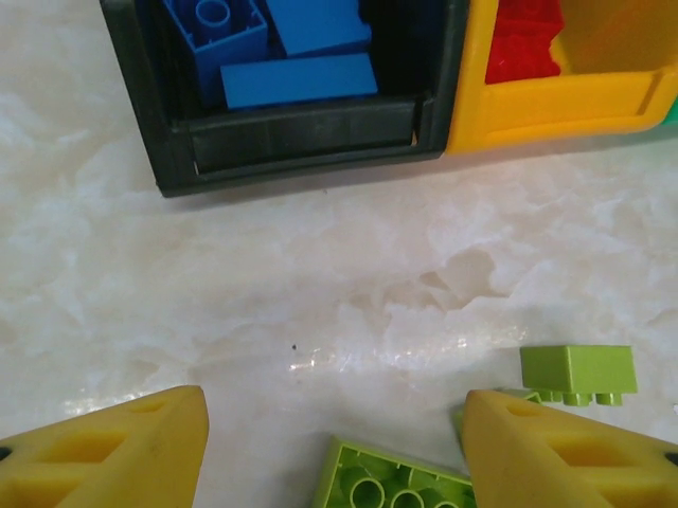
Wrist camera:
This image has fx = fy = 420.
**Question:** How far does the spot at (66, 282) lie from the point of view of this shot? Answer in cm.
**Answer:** 17.2 cm.

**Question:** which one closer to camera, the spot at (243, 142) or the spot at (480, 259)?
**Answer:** The spot at (243, 142).

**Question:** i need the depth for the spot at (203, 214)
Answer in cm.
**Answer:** 18.8 cm.

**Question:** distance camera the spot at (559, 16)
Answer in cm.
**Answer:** 21.5 cm.

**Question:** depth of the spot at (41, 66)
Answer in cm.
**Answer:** 19.1 cm.

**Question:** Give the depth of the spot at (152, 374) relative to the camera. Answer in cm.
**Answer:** 16.9 cm.

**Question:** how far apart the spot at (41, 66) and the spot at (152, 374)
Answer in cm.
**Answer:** 15.1 cm.

